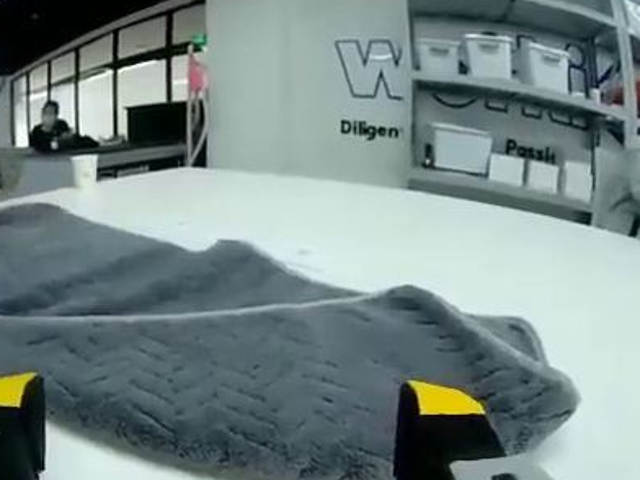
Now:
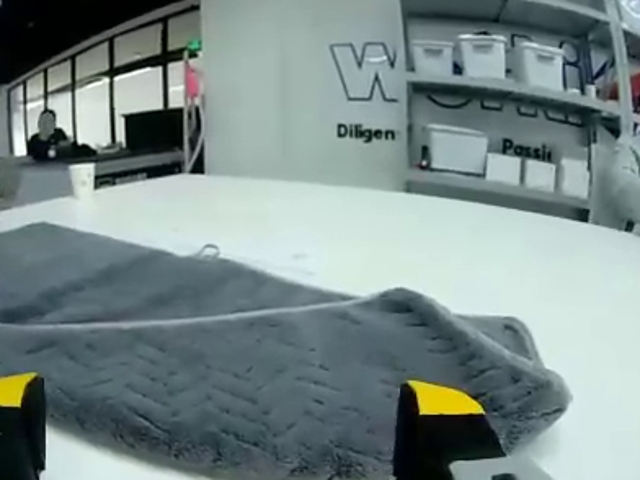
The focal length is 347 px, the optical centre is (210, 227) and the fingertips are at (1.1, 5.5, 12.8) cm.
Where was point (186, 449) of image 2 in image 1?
[192, 449]
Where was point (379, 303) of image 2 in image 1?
[387, 300]
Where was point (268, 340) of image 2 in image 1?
[275, 336]
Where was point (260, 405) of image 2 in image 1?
[268, 403]
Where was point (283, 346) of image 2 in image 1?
[290, 343]
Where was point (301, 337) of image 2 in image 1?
[308, 333]
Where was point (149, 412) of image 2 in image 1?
[154, 409]
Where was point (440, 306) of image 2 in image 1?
[448, 304]
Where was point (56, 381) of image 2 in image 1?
[57, 375]
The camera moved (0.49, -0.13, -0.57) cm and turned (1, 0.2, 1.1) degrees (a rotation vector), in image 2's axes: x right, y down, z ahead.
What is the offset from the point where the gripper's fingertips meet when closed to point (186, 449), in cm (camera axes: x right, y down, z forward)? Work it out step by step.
Same point in image 1: (192, 449)
Lens distortion: too large to triangulate
Depth ≈ 14.0 cm
Right of the camera ≈ -1.1 cm
Down from the camera ≈ 10.6 cm
Offset = (right, down, depth) - fingertips = (-1.1, 10.6, 14.0) - (1.1, 5.5, 12.8) = (-2.2, 5.1, 1.2) cm
Between the fingers? no
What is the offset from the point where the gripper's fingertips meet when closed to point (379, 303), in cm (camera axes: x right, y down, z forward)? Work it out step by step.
Same point in image 1: (387, 300)
Lens distortion: too large to triangulate
Depth ≈ 24.5 cm
Right of the camera ≈ 13.3 cm
Down from the camera ≈ 6.0 cm
Offset = (right, down, depth) - fingertips = (13.3, 6.0, 24.5) - (1.1, 5.5, 12.8) = (12.2, 0.5, 11.7) cm
Between the fingers? no
